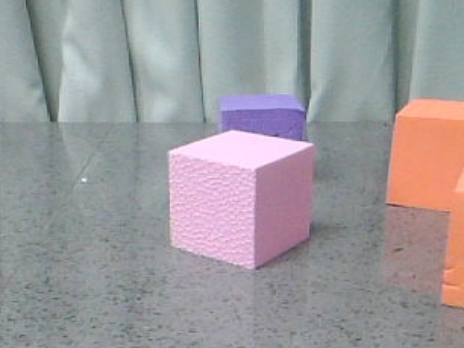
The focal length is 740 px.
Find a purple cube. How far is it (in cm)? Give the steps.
Pixel: (275, 116)
Edges: (222, 117), (304, 117)
Span in the image = 304 - 222 = 82 px
Real span ≈ 5.9 cm
Distance from the camera = focal length × real span / span in the image = 740 × 5.9 / 82 = 53.2 cm
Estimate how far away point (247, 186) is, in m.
0.400
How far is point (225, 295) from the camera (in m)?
0.387
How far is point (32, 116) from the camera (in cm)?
76.7
